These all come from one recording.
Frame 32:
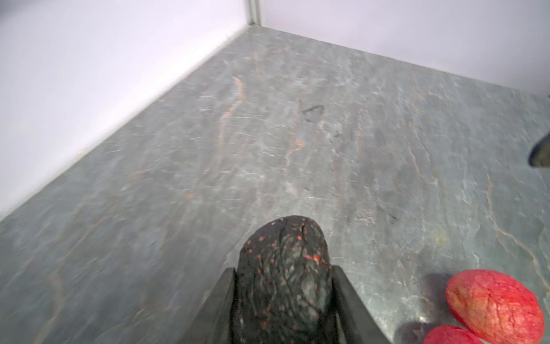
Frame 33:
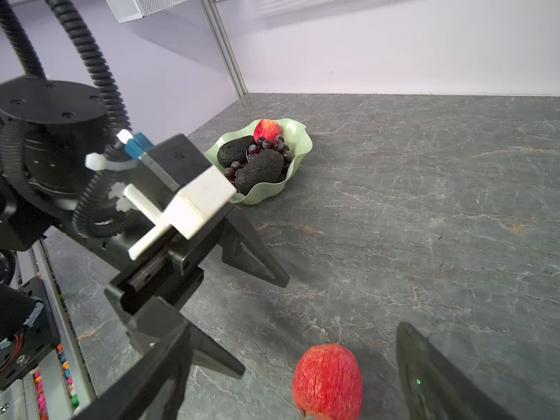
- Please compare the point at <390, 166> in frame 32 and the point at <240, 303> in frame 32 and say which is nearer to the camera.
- the point at <240, 303> in frame 32
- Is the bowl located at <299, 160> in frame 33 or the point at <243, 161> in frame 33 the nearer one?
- the bowl located at <299, 160> in frame 33
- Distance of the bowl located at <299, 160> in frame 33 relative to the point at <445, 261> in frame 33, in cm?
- around 23.7 cm
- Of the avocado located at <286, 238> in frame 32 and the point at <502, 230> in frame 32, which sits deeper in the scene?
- the point at <502, 230> in frame 32
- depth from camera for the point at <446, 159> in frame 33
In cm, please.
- around 35.0 cm
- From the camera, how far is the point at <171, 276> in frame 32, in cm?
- around 22.2 cm
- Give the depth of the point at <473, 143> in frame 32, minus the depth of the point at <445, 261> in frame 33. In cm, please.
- 4.7 cm
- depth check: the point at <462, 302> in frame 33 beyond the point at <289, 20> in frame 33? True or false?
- false
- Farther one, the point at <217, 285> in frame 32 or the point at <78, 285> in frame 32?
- the point at <78, 285> in frame 32
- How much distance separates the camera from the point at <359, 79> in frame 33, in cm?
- around 59.5 cm
